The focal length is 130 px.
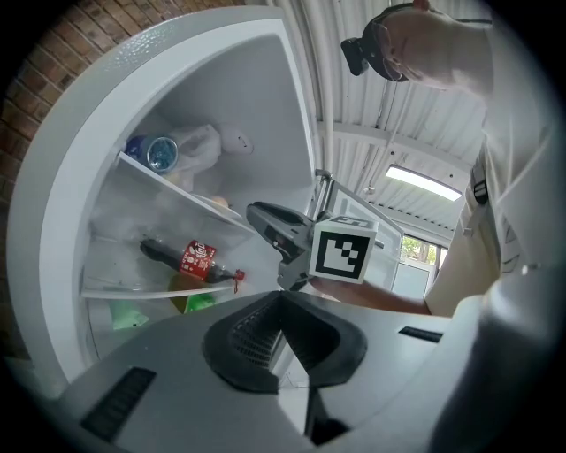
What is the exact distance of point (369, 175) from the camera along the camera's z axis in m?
2.084

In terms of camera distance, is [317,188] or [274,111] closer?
[274,111]

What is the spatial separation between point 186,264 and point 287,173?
1.332 ft

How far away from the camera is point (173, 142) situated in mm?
170

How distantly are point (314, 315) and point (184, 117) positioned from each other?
49.3 cm

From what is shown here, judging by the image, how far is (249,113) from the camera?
23.7 centimetres

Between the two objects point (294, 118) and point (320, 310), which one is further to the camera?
point (294, 118)

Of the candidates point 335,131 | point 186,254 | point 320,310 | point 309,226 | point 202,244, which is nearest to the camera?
point 320,310

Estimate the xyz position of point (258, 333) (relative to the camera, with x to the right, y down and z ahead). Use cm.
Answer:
(-1.6, 7.3, 7.7)

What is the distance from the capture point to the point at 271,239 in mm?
189

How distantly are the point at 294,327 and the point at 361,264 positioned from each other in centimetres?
9.1

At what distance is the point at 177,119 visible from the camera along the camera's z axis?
26.1 cm

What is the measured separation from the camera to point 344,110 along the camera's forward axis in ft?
3.997

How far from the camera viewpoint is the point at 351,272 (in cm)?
13.1

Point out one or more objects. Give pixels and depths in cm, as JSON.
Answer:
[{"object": "white bag", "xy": [202, 143], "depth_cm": 26.9}]

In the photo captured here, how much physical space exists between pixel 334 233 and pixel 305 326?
0.290 feet

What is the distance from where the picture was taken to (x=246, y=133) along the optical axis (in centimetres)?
29.5

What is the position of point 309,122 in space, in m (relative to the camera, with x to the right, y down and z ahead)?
(0.063, -0.237, 0.256)
